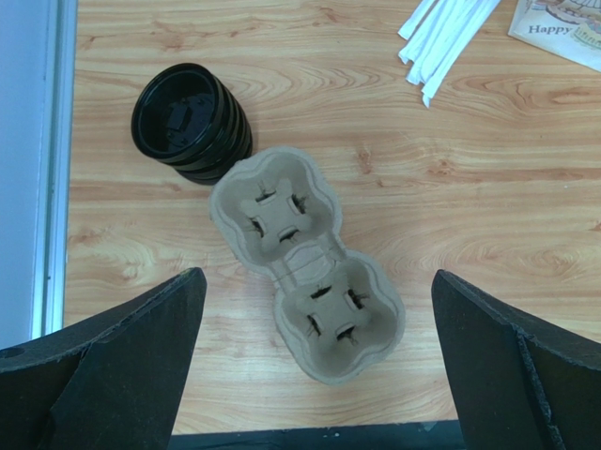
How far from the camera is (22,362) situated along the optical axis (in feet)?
0.222

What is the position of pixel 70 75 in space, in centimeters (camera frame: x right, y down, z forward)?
(-26.0, -17.0, 47.2)

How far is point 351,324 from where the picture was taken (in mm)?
385

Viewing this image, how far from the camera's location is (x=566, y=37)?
17.65 inches

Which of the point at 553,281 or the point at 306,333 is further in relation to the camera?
the point at 553,281

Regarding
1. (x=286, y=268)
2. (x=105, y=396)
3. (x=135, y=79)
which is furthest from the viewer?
(x=135, y=79)

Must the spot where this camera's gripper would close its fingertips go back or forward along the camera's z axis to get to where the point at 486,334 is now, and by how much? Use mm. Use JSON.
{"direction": "back", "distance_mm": 51}

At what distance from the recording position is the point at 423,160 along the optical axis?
1.494 feet

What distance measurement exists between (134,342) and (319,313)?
0.304m

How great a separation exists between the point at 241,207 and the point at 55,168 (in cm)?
24.4

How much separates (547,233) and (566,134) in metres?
0.123

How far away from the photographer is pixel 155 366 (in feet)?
0.351

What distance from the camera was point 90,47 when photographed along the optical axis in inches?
18.42

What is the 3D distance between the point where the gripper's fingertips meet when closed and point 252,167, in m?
0.228

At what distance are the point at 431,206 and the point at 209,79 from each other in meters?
0.267

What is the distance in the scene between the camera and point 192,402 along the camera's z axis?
0.421 meters

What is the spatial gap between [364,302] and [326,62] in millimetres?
278

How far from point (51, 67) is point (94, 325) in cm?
51.1

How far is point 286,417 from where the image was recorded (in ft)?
1.378

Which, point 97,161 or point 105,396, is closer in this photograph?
point 105,396

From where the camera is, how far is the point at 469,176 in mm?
453

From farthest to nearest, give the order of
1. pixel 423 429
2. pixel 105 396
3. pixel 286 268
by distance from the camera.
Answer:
pixel 423 429 → pixel 286 268 → pixel 105 396

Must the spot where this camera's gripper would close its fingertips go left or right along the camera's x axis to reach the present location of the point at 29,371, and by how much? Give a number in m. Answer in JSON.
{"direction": "left", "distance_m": 0.047}

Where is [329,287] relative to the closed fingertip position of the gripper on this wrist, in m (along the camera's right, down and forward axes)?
(0.022, 0.041, 0.243)

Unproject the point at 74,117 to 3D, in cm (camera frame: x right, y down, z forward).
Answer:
(-24.8, -11.8, 45.7)

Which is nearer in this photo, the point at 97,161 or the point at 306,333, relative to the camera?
the point at 306,333

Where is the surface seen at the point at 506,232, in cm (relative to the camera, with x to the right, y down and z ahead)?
(23.4, 0.8, 44.6)
